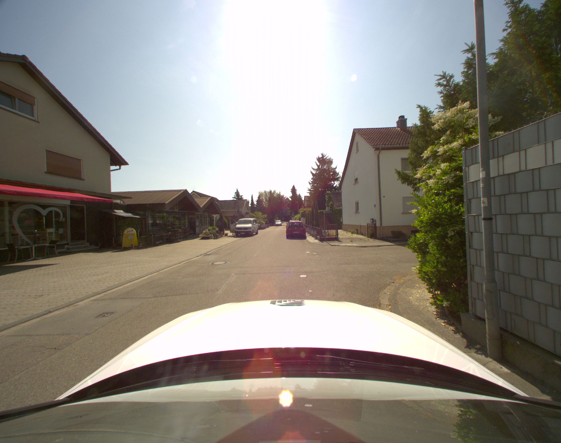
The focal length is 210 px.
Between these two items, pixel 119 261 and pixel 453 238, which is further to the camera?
pixel 119 261

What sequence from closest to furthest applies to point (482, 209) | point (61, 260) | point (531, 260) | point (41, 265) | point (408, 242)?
point (531, 260) < point (482, 209) < point (408, 242) < point (41, 265) < point (61, 260)

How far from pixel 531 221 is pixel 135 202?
2122cm

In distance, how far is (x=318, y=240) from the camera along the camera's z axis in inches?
610

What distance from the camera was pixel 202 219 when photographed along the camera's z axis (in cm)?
2638

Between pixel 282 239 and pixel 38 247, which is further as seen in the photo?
pixel 282 239

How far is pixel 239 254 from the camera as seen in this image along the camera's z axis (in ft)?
33.1

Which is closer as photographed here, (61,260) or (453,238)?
(453,238)

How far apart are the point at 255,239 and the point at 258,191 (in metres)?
52.4

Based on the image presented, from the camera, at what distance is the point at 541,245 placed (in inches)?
73.8

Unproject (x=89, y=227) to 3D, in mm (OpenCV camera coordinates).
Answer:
(-12590, 458, 13528)

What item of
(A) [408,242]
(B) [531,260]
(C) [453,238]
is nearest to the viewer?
(B) [531,260]

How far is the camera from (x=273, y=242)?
14.9 metres

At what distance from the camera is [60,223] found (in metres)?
15.1

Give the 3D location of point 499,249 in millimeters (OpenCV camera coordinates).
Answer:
(2298, 312, 2242)

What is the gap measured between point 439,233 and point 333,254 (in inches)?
249

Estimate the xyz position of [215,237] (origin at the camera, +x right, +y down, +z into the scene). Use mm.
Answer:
(-7008, 1747, 21364)

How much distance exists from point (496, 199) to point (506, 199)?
13 cm

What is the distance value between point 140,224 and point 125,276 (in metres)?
11.5

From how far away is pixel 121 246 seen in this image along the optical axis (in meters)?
13.3

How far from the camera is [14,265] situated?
8.97m

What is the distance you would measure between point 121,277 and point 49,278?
255 cm

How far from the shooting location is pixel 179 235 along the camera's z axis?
20229 mm
